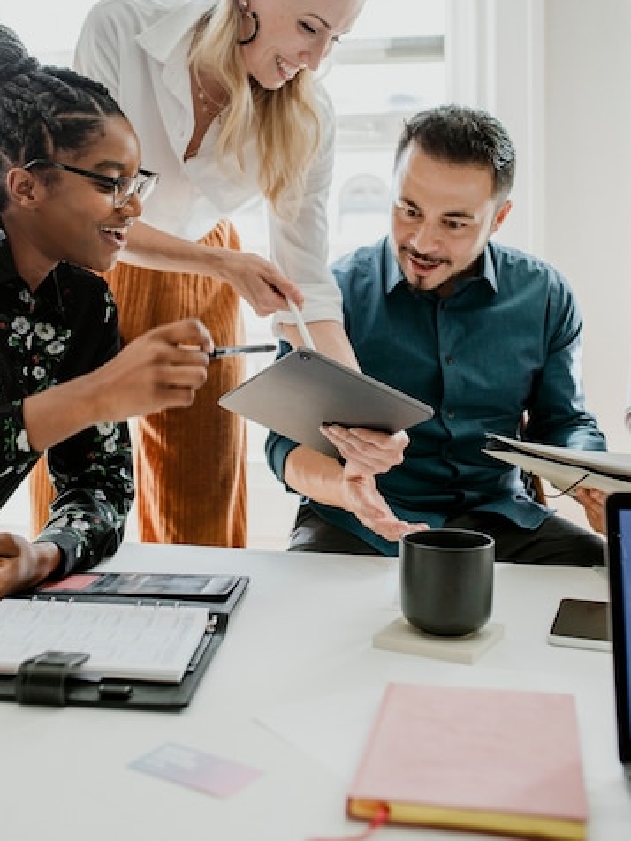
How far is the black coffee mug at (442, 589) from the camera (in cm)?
101.9
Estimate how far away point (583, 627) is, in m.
1.059
